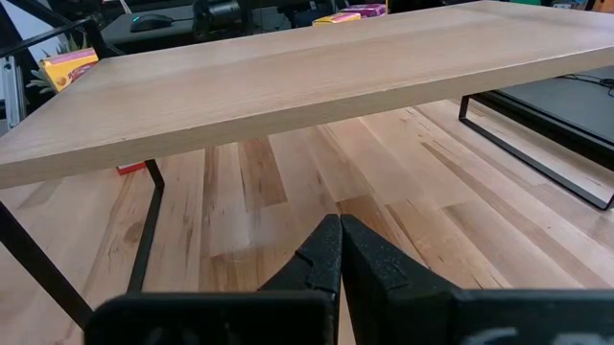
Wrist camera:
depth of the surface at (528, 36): 20.9 cm
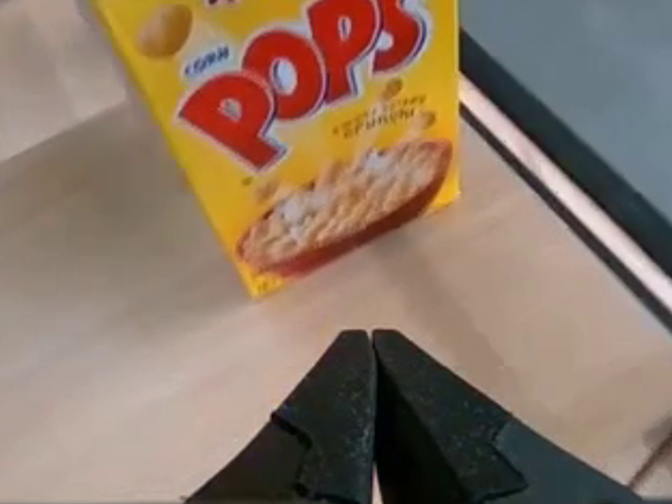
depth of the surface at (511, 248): 21.2 cm
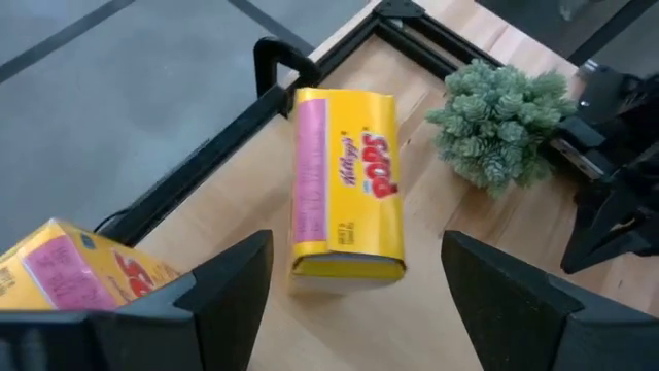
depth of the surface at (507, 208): 43.0 cm
